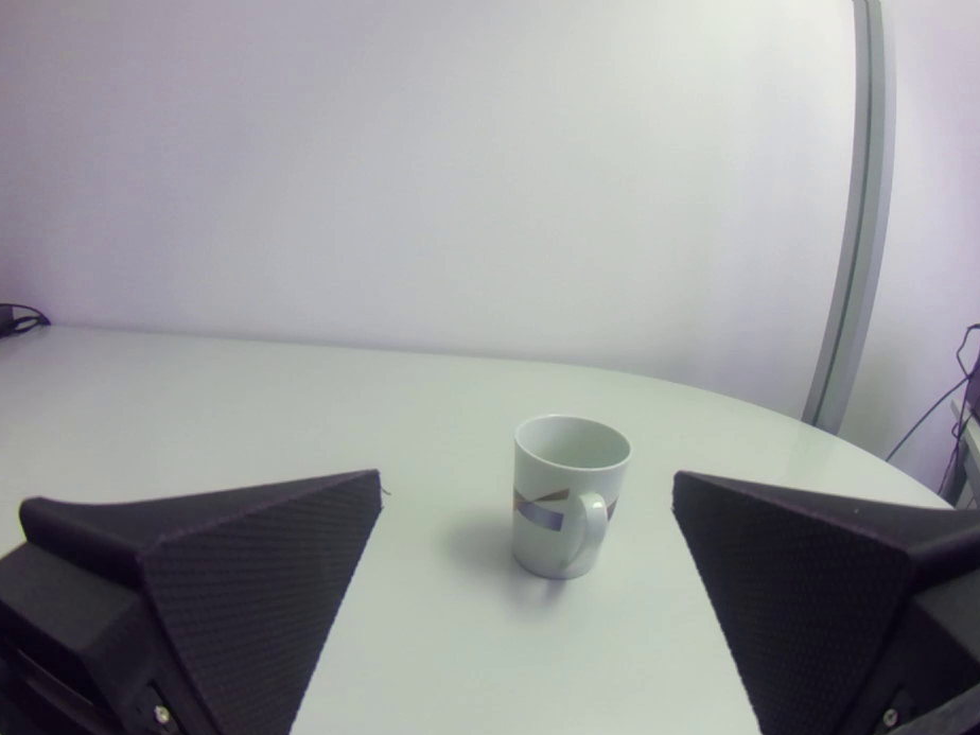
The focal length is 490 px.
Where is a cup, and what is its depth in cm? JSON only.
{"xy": [573, 452], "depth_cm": 36.4}
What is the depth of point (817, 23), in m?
0.66
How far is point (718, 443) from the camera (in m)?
0.56
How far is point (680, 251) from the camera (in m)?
0.79
